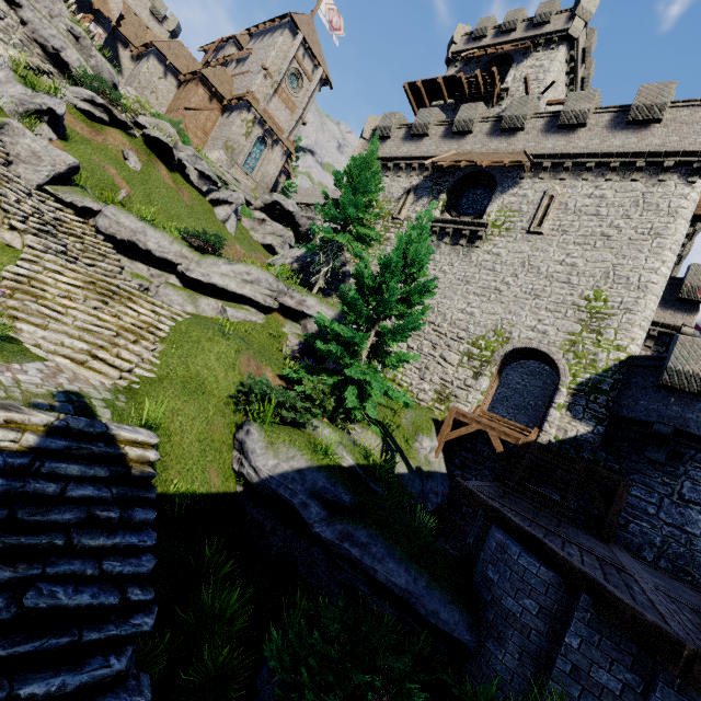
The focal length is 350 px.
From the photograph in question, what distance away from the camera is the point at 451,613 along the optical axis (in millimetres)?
6242

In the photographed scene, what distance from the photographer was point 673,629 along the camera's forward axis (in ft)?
14.7

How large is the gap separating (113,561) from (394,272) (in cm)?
943

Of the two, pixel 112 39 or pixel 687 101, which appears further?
pixel 112 39

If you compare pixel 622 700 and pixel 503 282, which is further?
pixel 503 282

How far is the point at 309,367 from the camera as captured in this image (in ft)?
39.8

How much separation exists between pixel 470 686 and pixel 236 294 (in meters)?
13.0

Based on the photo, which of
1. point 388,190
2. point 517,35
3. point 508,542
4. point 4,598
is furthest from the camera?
point 517,35

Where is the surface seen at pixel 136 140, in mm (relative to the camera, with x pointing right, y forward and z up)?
(-11980, 19609, 11735)

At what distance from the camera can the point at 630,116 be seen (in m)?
16.5

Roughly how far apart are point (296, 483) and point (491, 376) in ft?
41.5

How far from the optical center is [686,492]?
1170 centimetres

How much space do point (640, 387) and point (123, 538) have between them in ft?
54.8

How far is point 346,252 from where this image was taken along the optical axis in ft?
79.0

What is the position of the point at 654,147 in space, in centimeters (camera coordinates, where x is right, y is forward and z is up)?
(1379, 1591, 922)

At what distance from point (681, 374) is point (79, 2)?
43746 millimetres

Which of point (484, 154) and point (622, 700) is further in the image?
point (484, 154)

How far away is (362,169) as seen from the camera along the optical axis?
19.2 metres

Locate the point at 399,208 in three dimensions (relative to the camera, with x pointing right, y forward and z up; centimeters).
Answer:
(317, 2278, 922)

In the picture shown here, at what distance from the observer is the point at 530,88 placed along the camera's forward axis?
27203 millimetres

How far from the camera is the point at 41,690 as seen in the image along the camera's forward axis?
11.0 ft

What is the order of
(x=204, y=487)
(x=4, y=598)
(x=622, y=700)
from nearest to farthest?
1. (x=4, y=598)
2. (x=622, y=700)
3. (x=204, y=487)

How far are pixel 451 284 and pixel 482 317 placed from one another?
2.69 m
